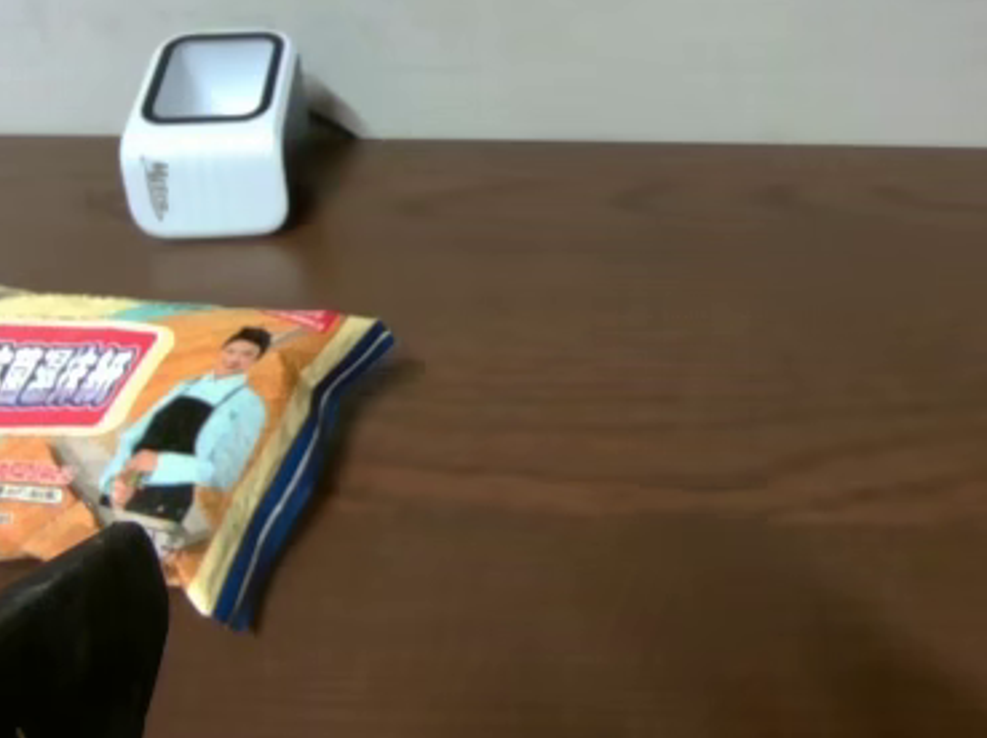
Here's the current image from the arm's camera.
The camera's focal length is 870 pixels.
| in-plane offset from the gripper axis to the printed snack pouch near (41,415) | Left: 19.7 cm, down: 10.3 cm |
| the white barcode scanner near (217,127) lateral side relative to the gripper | Left |
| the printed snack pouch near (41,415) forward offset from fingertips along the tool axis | 18.6 cm |
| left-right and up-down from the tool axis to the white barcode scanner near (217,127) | Left: 20.4 cm, down: 5.1 cm |
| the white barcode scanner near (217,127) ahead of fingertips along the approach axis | 38.7 cm |
